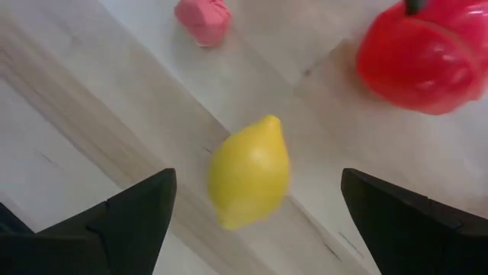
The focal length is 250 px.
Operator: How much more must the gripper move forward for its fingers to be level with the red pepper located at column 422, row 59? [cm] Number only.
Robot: 1
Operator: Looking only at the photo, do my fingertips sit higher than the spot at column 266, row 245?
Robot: yes
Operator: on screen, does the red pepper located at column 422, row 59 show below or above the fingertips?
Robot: above
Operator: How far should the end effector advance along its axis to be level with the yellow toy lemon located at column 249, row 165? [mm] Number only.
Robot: 12
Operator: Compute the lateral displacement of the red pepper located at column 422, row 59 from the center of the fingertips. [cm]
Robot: 6 right
